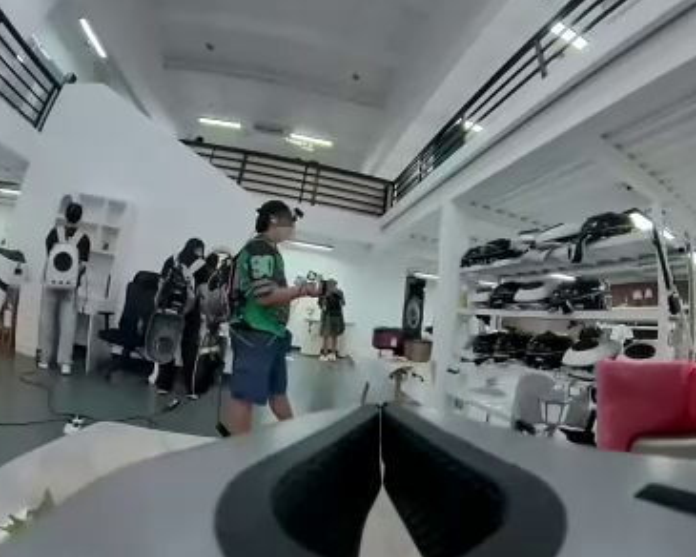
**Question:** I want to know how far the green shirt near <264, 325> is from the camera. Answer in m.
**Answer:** The depth is 1.64 m.

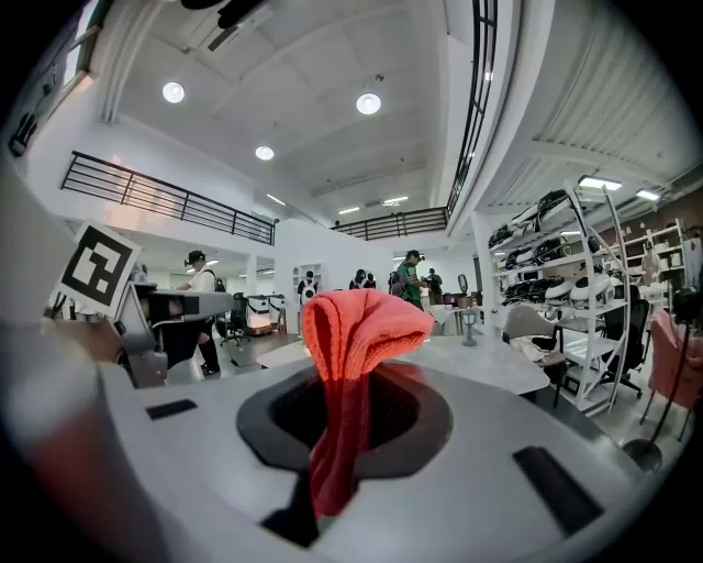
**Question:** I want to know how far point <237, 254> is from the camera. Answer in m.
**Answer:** The depth is 4.33 m.

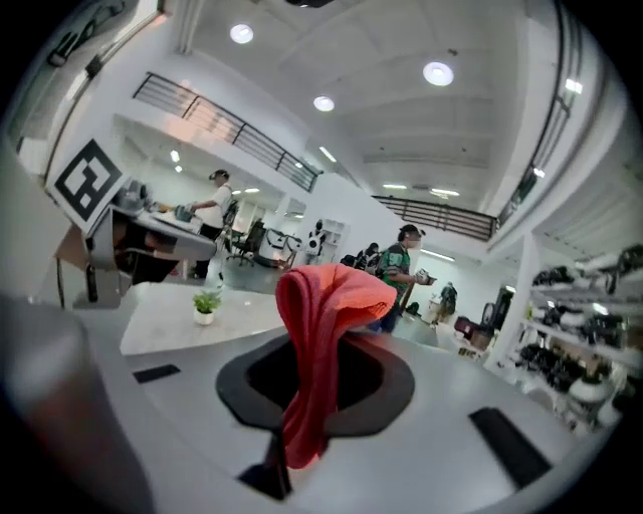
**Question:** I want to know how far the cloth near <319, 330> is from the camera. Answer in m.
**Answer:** The depth is 0.07 m.

